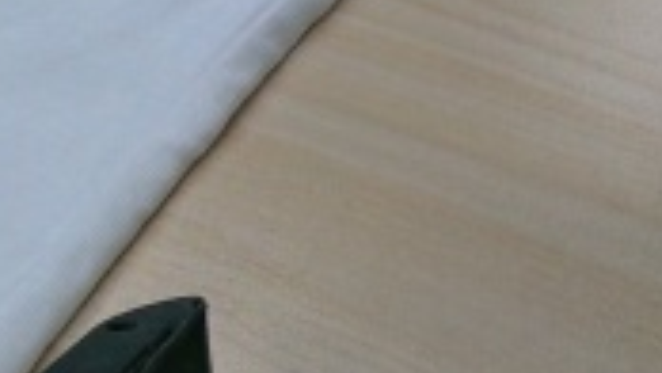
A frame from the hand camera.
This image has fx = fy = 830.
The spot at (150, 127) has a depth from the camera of 154 millimeters.
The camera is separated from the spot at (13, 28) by 179 millimeters.
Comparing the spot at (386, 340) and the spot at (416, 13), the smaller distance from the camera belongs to the spot at (386, 340).
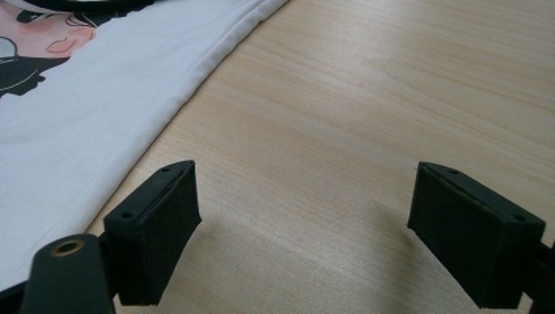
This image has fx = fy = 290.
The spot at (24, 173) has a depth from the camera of 115 millimeters.
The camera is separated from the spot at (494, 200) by 65 millimeters.
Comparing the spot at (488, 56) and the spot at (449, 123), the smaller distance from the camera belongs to the spot at (449, 123).
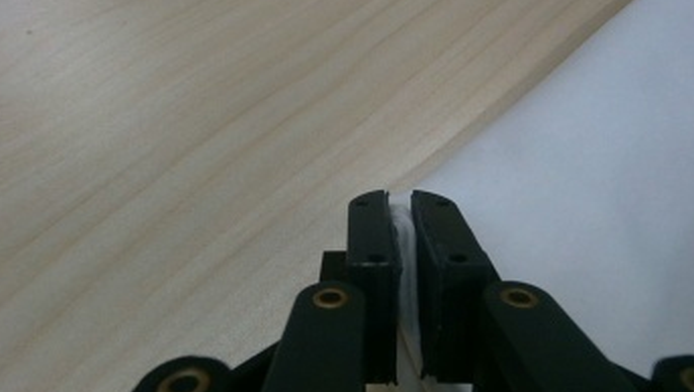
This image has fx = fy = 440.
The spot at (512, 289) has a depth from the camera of 71 millimeters.
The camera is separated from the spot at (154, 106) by 154 millimeters.
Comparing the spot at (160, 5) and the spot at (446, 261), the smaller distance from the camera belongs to the spot at (446, 261).
